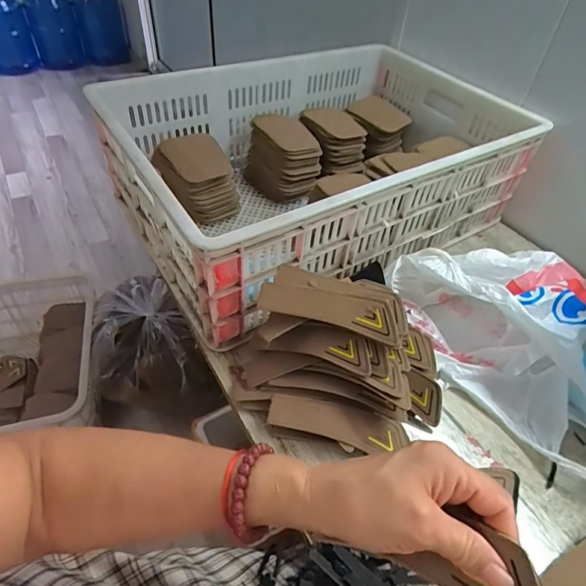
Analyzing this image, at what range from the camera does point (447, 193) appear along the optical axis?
24.15 inches

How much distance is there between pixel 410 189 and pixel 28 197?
202.4 cm

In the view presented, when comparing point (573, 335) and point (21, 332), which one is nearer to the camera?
point (573, 335)

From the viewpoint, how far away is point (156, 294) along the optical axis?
101.0 cm

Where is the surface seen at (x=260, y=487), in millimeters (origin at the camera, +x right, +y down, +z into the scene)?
(-19, 116, 248)

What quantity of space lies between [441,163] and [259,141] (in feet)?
1.157

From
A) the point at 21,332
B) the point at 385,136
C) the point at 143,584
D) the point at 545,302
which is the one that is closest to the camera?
the point at 143,584

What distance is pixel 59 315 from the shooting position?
3.907ft

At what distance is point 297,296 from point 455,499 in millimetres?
269

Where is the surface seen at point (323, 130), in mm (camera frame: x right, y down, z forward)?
(58, -311, 796)

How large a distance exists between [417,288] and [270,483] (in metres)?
0.428

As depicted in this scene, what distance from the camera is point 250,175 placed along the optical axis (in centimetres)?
81.7

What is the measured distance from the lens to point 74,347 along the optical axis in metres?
1.079

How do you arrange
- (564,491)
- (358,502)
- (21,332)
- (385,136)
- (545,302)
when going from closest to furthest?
(358,502), (564,491), (545,302), (385,136), (21,332)

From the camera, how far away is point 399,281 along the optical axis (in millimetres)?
599

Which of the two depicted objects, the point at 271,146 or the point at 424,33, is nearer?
the point at 271,146

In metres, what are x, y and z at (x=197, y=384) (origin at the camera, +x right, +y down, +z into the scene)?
(-0.215, 0.205, 0.933)

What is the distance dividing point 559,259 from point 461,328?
0.516 ft

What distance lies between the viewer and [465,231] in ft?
2.454

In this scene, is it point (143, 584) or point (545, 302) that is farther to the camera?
point (545, 302)

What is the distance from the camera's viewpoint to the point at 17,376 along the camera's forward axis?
104.8 cm

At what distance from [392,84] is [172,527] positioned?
0.945 metres

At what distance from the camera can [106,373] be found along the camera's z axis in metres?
0.905
